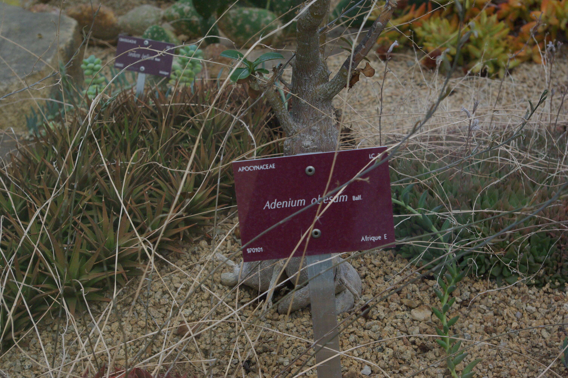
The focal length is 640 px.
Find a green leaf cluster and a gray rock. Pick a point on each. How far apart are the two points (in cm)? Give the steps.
Green leaf cluster: pixel (249, 64), depth ≈ 55.3 cm
Gray rock: pixel (140, 19), depth ≈ 167.6 cm
Difference across the image ≈ 47.9 cm
Depth difference = 167.6 - 55.3 = 112.3 cm
Distance = sqrt(difference across the image^2 + depth difference^2) = sqrt(47.9^2 + 112.3^2) = 122.1 cm
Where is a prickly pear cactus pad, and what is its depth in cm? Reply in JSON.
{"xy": [249, 25], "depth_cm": 143.5}
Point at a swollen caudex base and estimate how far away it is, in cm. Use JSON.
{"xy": [301, 297], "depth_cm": 63.5}
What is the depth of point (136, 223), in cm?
68.5
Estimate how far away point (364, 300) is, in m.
0.65
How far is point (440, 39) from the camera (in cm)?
129.7
